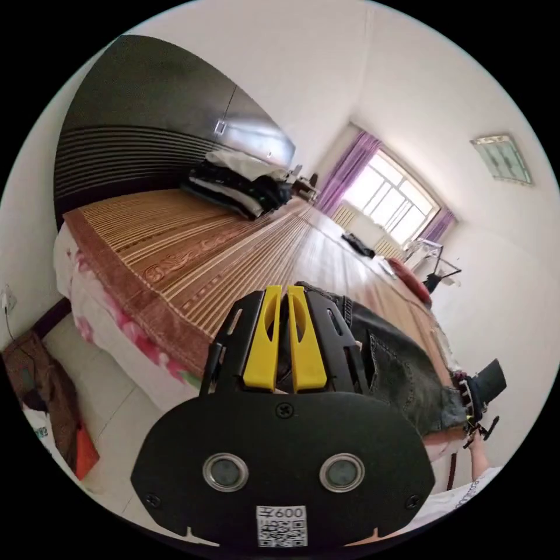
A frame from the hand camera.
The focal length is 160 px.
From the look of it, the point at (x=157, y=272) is 30.8 cm from the camera.
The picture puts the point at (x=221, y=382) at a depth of 5.9 cm.
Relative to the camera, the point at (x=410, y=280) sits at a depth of 165.0 cm.
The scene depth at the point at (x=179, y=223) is 48.8 cm.
